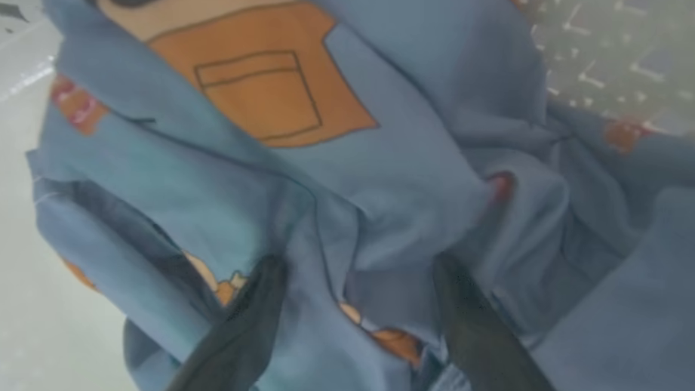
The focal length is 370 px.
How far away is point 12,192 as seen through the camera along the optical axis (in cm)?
13.3

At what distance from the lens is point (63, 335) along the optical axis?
0.152 meters

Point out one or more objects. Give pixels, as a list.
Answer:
- clothes (416, 123)

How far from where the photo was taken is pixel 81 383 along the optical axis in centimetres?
15.7

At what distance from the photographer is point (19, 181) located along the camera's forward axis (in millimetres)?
132

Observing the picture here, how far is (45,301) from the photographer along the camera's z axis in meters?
0.147
